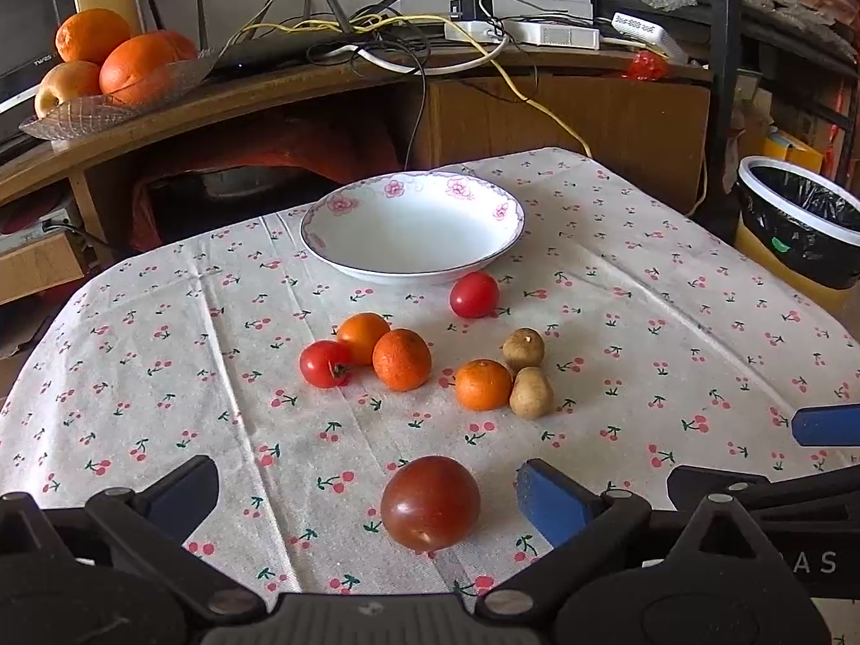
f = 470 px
Q: Pulled directly away from the camera, would the small red tomato at <473, 294> lead the way ahead of the large dark red tomato at <429, 503>?
A: Yes
Q: If two balls were rolled at equal speed straight from the camera, one to the large dark red tomato at <429, 503> and one to the small red tomato at <473, 294>, which object would be hit first, the small red tomato at <473, 294> or the large dark red tomato at <429, 503>?
A: The large dark red tomato
